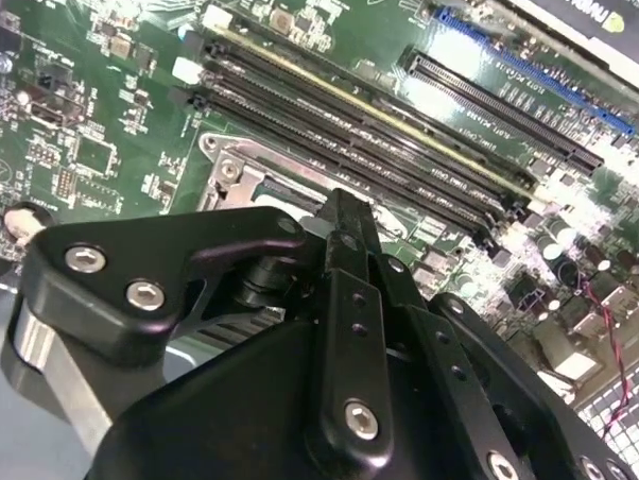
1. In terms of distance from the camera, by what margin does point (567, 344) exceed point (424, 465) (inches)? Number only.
5.4
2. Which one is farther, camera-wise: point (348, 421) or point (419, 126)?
point (419, 126)
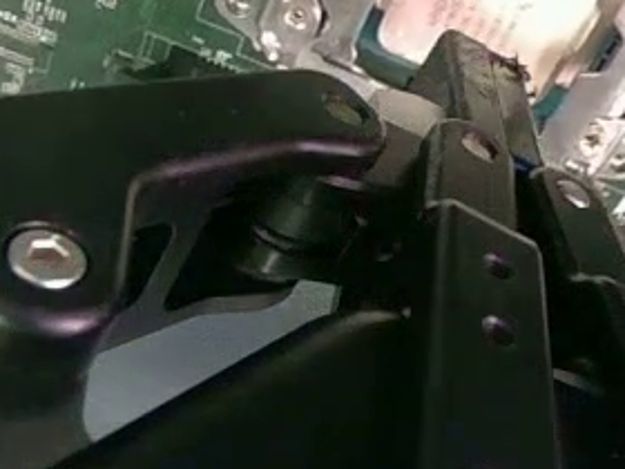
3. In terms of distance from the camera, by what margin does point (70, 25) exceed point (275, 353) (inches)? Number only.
4.5
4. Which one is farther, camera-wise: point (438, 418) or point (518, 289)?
point (518, 289)
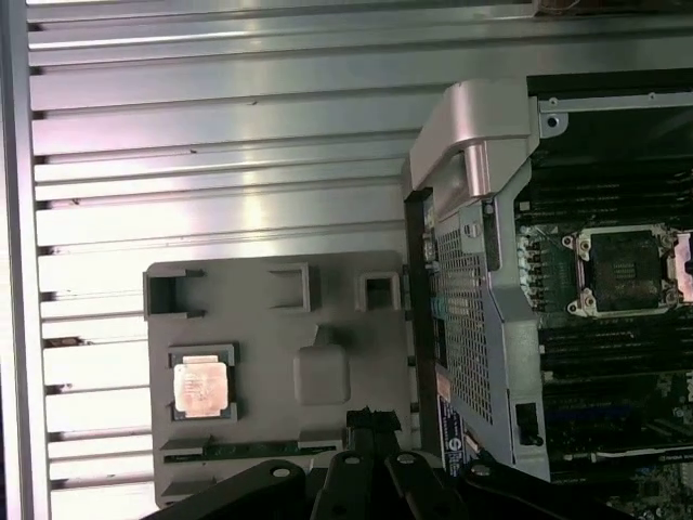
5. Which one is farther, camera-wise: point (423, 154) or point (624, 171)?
point (624, 171)
